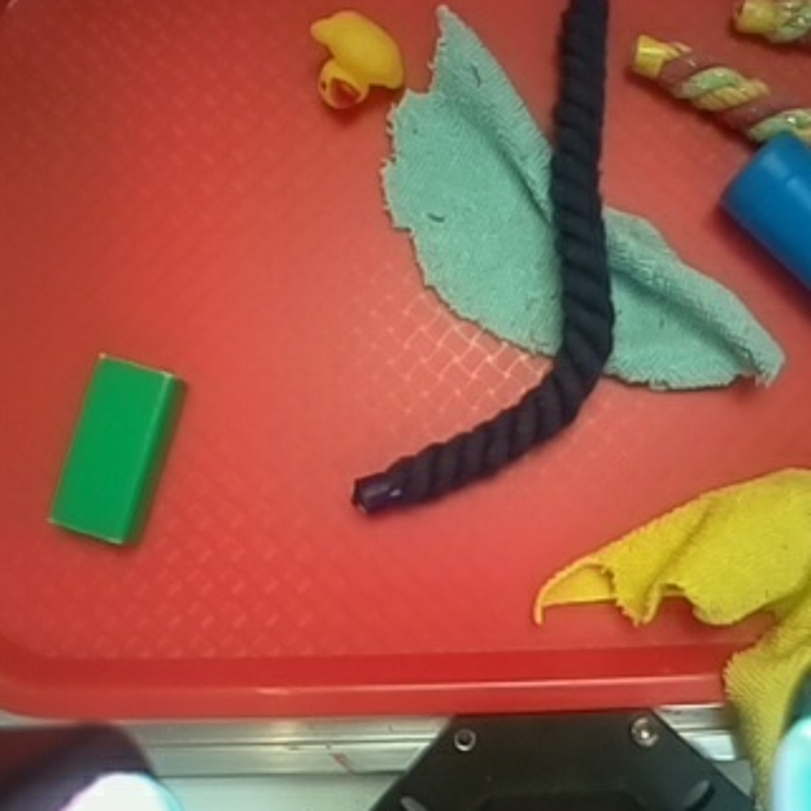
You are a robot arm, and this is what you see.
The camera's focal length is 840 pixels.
Q: What gripper opening do I need for the duck? Answer in millimeters.
A: 30 millimeters
Q: For this image, determine the depth of the duck. Answer in millimeters.
A: 312 millimeters
